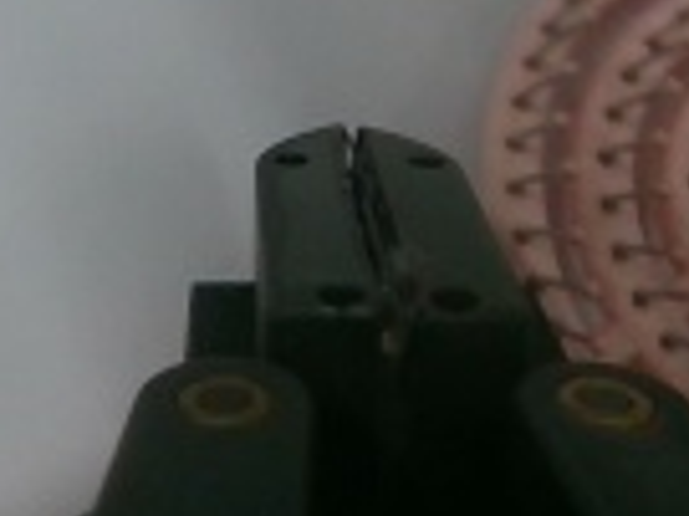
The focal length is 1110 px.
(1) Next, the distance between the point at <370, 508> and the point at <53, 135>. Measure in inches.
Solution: 2.7 in
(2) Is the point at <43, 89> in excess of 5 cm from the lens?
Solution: Yes.
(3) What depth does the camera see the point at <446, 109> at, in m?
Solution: I'd say 0.131 m.
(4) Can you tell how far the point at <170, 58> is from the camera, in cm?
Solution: It's about 12.7 cm away.
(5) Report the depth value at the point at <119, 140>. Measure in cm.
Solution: About 12.6 cm from the camera.
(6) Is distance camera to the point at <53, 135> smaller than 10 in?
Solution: Yes.
